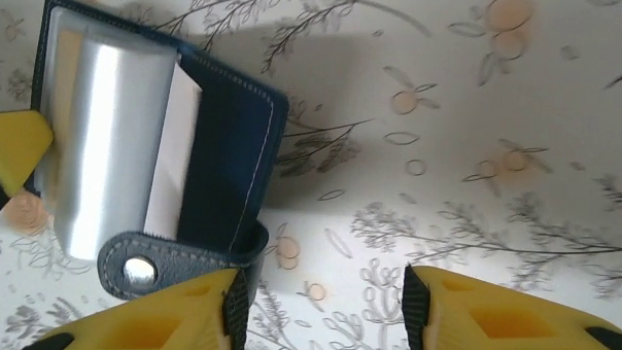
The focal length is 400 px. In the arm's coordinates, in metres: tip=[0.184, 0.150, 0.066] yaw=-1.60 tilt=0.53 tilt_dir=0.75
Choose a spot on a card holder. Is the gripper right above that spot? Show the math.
Card holder: pixel (241, 112)
Spot straight below the gripper: (384, 220)
Error right in the picture ≈ -0.044 m
Error up in the picture ≈ 0.040 m
Picture right, in the arm's axes = (cos(yaw), sin(yaw)) = (cos(-1.60), sin(-1.60)) = (-0.029, -1.000)
Picture up, in the arm's axes = (-sin(yaw), cos(yaw)) = (1.000, -0.029)
Move = error right × picture right + error up × picture up = -0.044 × (-0.029, -1.000) + 0.040 × (1.000, -0.029) = (0.041, 0.043) m
Target = tip + move = (0.184, 0.150) + (0.041, 0.043) = (0.225, 0.193) m
Distance to move = √(0.041² + 0.043²) = 0.059 m
Lined up (within 0.02 m)? 0.059 ≥ 0.02, so no
